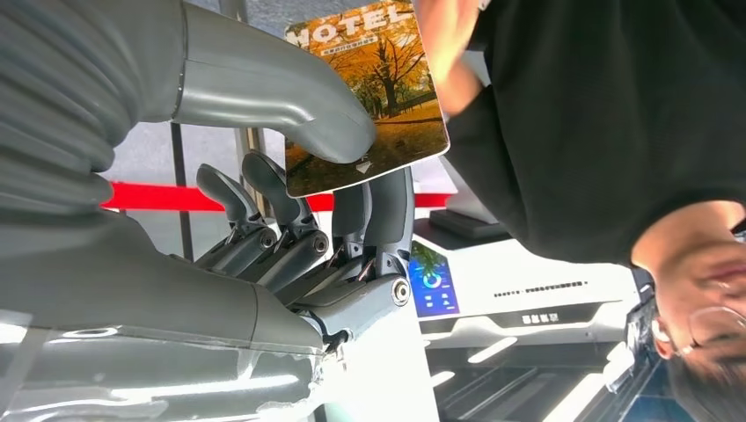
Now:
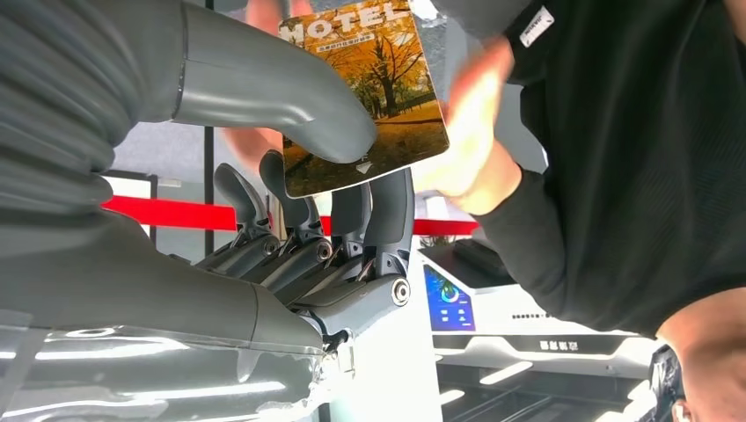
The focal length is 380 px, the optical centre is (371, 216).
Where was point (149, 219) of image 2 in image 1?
[123, 204]
